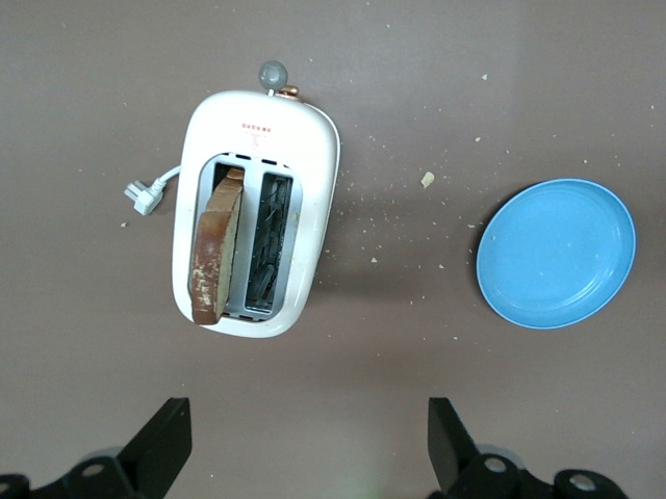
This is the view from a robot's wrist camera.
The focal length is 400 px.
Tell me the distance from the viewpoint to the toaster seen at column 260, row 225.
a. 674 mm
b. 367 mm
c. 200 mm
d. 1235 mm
b. 367 mm
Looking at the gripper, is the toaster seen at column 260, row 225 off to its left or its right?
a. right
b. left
b. left
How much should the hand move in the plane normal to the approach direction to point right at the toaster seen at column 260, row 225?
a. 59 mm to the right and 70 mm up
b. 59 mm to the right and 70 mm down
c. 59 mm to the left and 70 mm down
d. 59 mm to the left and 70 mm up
d. 59 mm to the left and 70 mm up
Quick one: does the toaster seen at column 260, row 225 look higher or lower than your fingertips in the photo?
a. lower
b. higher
b. higher
